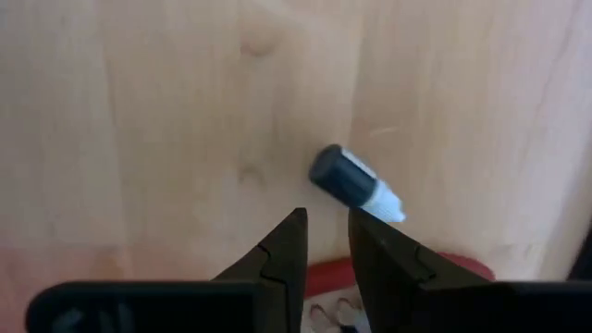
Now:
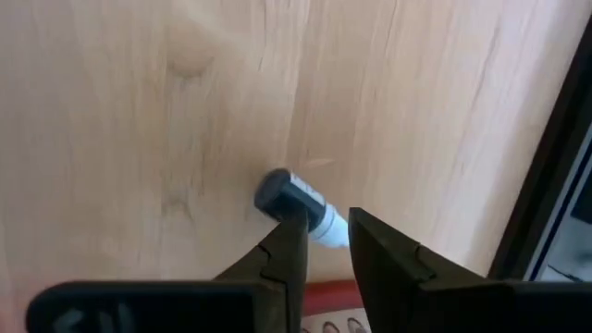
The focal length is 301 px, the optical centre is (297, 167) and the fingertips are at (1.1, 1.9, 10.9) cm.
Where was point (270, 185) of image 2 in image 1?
[324, 160]
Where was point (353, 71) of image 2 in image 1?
[416, 39]
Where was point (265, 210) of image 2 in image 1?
[317, 183]
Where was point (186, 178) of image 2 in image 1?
[258, 151]
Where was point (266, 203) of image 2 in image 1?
[319, 176]
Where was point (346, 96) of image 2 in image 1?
[409, 64]
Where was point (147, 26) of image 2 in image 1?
[225, 16]
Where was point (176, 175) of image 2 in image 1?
[250, 148]
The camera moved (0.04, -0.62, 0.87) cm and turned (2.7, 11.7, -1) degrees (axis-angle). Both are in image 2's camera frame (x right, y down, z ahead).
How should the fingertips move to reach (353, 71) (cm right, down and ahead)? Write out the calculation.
In image 1: (416, 39)
Lens distortion: small
With the camera's turn undone = (416, 39) rotated by (-2.7, -11.7, 1) degrees = (350, 63)
Parallax in y = 63 - 71 = -8 px, too small to triangulate
Depth ~ 12.2 cm
Right of the camera = (x - centre x) * depth / focal length = (353 - 297) * 12.2 / 301 = 2.3 cm
Down from the camera = (y - centre y) * depth / focal length = (71 - 167) * 12.2 / 301 = -3.9 cm
Offset = (right, down, depth) - fingertips = (2.3, -3.9, 12.2) - (1.1, 1.9, 10.9) = (1.2, -5.8, 1.3) cm
Is that point where the fingertips would close? no
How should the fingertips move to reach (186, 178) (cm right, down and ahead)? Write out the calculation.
In image 1: (258, 151)
Lens distortion: small, but the shift is too small to rely on once the turn is undone
Depth ~ 11.1 cm
Right of the camera = (x - centre x) * depth / focal length = (186 - 297) * 11.1 / 301 = -4.1 cm
Down from the camera = (y - centre y) * depth / focal length = (178 - 167) * 11.1 / 301 = 0.4 cm
Offset = (right, down, depth) - fingertips = (-4.1, 0.4, 11.1) - (1.1, 1.9, 10.9) = (-5.2, -1.5, 0.2) cm
Is that point where the fingertips would close? no
